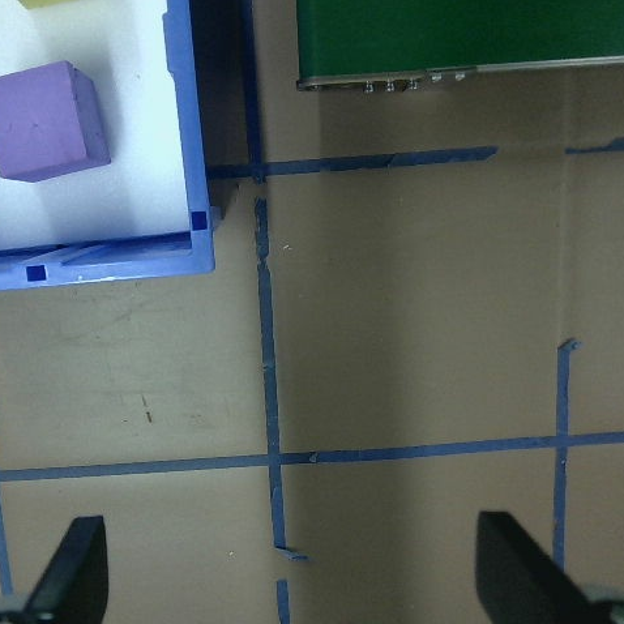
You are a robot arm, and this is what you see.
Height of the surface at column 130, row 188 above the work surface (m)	0.034
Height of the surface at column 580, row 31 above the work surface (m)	0.070
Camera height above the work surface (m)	0.475
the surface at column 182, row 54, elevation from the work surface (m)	0.134
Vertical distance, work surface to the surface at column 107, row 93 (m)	0.033
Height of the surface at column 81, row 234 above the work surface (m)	0.034
